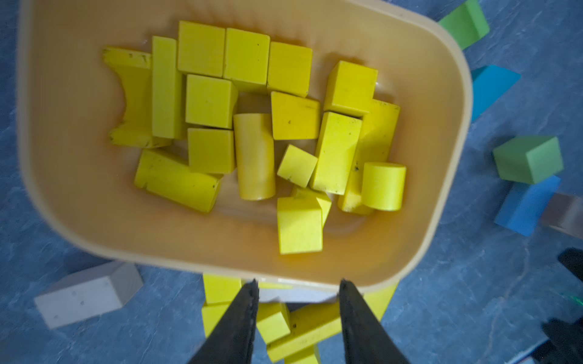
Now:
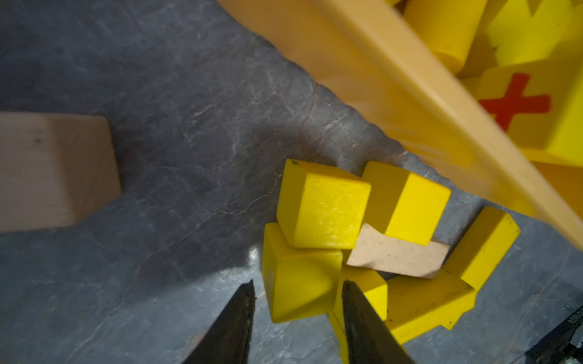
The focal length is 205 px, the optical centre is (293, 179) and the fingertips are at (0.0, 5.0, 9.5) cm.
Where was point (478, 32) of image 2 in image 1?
[275, 172]
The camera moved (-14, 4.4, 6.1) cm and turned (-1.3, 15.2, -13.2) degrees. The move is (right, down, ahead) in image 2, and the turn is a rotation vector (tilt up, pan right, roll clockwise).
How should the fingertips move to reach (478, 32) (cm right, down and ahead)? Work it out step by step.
Same point in image 1: (275, 172)
Lens distortion: small
Corrected for the turn = (275, 172) rotated by (1.3, -15.2, 13.2) degrees = (221, 156)
Disparity in x = 221 - 478 = -257 px
Pixels from centre = 221 - 293 = -72 px
Depth = (focal length * move right - pixels from centre * move ahead) / disparity = (205 * (-14) - (-72) * 6.1) / (-257) = (-2870 - (-439.2)) / (-257) = -2430.8 / (-257) = 9.5 cm
Right of the camera ~ 8.6 cm
Down from the camera ~ -6.4 cm
From the fingertips = (right, down, depth) - fingertips = (8.6, -6.4, 9.5) - (0.0, 5.0, 9.5) = (8.6, -11.4, 0.0) cm
Between the fingers? no
